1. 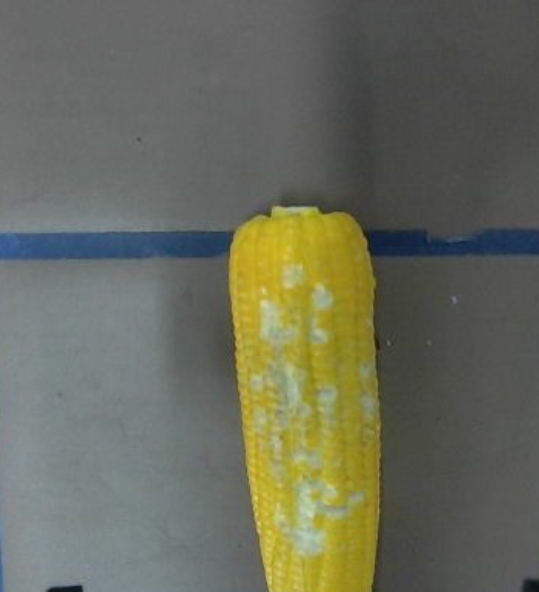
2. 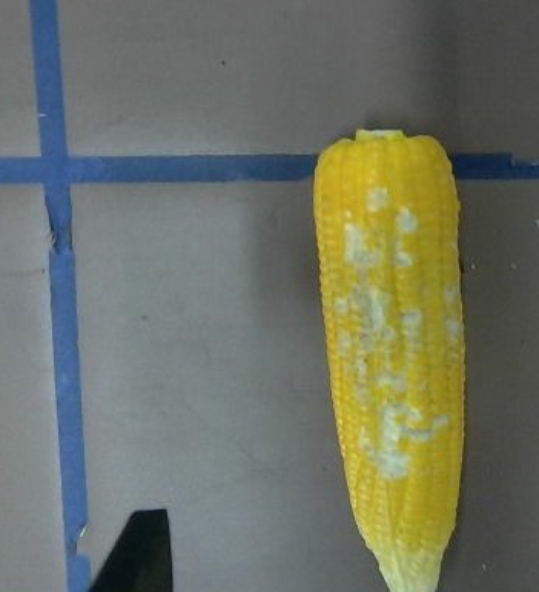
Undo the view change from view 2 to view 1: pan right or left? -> left
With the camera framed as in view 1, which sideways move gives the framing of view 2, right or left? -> left
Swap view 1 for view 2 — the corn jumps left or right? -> right
